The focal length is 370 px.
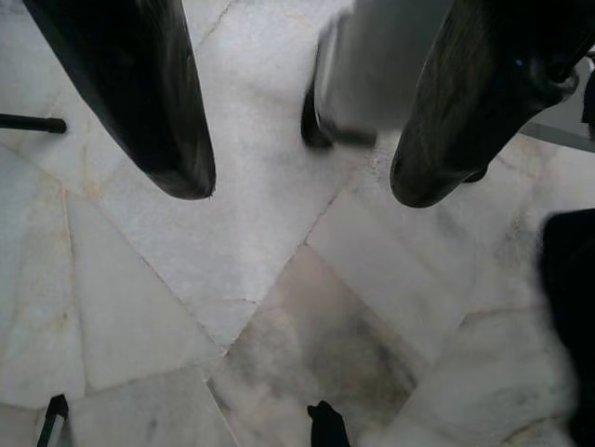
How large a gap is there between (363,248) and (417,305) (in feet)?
0.448

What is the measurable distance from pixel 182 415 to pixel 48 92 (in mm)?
584

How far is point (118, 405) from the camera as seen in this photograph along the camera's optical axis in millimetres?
628

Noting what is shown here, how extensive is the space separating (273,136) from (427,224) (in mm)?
298

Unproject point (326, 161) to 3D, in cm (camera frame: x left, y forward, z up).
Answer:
(-5.2, 62.0, 11.8)

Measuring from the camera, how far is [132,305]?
0.620 meters

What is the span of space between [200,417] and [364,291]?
352 millimetres

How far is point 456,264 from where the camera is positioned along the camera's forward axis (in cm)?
62.9

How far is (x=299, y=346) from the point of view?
62.8cm

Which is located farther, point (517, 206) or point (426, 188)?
point (517, 206)

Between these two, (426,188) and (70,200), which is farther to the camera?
(70,200)

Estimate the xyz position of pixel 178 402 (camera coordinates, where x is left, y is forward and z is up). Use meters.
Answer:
(0.199, 0.628, -0.289)

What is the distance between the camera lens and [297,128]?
2.028 feet

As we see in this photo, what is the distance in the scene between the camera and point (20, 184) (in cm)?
61.2

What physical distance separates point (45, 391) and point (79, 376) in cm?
6.4

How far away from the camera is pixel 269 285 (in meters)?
0.621

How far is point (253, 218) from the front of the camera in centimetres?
61.7

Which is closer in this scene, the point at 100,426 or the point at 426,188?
the point at 426,188

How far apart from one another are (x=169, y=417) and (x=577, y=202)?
79.2 centimetres

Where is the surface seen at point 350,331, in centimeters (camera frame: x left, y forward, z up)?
(-9.4, 62.9, -16.7)

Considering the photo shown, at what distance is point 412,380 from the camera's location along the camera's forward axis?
24.95 inches
